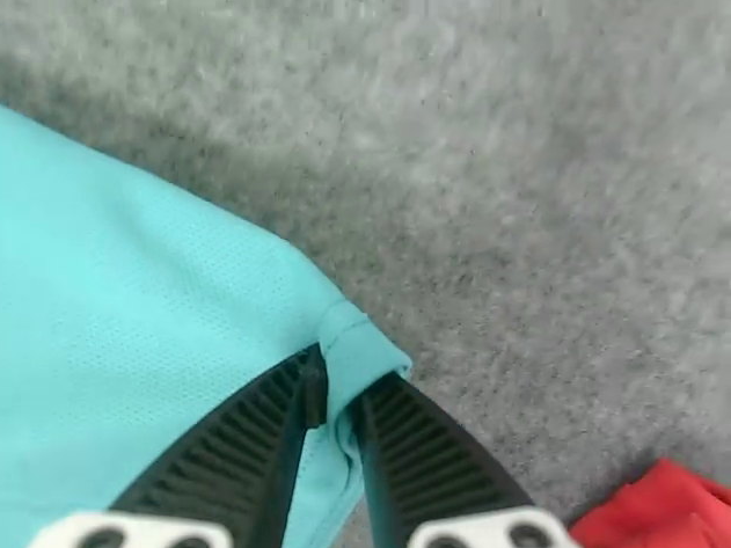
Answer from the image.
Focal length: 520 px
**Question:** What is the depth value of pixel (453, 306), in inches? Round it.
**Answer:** Around 8 inches

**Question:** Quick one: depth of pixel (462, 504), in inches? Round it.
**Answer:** Around 3 inches

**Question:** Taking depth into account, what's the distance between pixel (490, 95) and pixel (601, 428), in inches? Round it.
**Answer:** Around 5 inches

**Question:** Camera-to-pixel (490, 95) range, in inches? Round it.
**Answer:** Around 7 inches

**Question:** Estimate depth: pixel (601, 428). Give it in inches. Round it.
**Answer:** Around 8 inches

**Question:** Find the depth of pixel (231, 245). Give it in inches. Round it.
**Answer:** Around 6 inches

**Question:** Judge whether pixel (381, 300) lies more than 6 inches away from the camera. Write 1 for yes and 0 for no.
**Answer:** 1

